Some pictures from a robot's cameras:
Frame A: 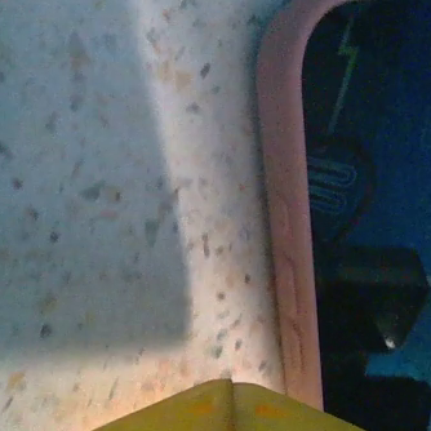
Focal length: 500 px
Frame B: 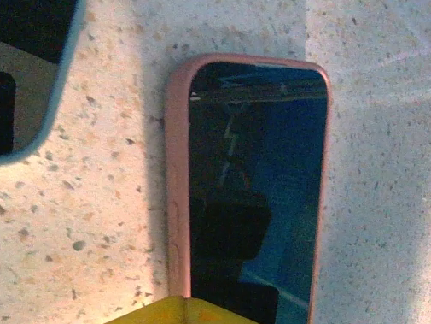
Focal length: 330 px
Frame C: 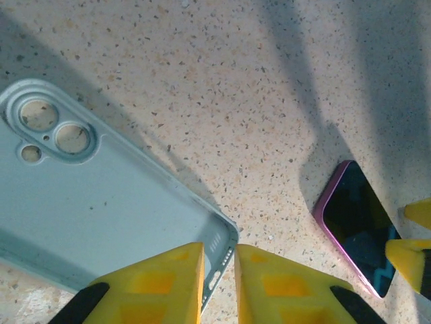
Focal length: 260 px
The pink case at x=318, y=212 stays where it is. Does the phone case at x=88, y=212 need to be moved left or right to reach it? Right.
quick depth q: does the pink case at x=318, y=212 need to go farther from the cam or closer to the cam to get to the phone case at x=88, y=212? Closer.
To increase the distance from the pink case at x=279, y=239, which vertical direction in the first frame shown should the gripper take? Down.
